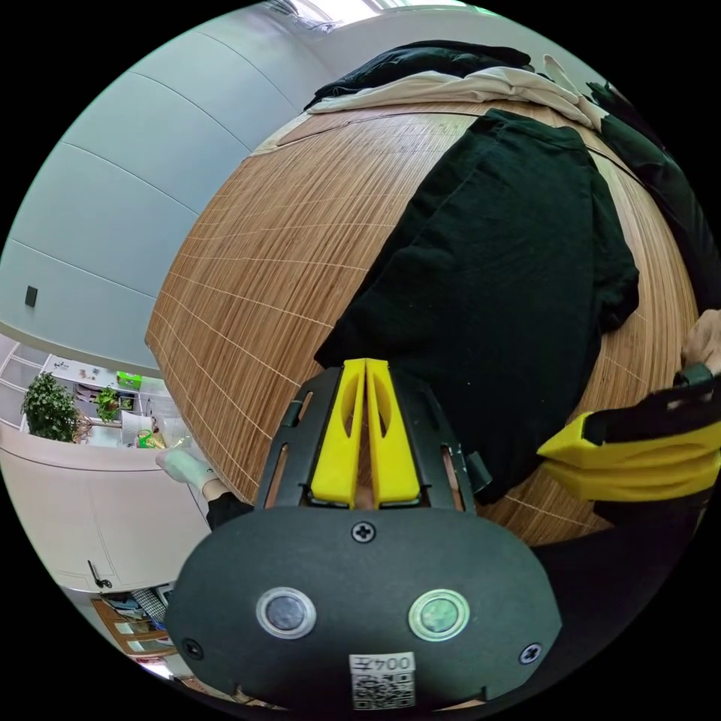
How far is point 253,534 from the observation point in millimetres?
42

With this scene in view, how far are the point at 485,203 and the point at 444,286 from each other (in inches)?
4.93

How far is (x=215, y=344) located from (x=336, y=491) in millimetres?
402

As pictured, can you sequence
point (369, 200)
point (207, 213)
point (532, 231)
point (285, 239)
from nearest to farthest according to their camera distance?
point (532, 231) < point (369, 200) < point (285, 239) < point (207, 213)

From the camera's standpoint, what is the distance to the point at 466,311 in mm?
166

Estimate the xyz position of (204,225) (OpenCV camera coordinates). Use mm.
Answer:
(-586, -518, 546)

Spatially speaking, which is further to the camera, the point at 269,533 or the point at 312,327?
the point at 312,327

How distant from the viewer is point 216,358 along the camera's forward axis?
33.5 centimetres

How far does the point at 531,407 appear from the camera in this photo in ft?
0.430

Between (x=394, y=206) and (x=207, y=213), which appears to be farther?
(x=207, y=213)

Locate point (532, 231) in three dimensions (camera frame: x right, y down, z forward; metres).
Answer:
(0.169, -0.134, 0.145)

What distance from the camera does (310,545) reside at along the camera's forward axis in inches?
1.64

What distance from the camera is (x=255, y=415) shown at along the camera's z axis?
0.880 ft

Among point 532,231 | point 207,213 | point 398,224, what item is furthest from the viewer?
point 207,213

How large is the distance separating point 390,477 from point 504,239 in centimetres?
22.9

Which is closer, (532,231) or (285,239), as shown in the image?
(532,231)

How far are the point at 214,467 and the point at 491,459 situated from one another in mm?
403

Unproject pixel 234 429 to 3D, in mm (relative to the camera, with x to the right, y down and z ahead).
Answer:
(-197, 97, 282)

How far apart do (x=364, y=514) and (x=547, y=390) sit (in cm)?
16.2

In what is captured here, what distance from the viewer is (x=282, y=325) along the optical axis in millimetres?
277

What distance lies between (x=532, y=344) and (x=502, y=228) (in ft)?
0.410

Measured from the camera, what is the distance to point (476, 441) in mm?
155

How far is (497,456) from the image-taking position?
0.145 meters
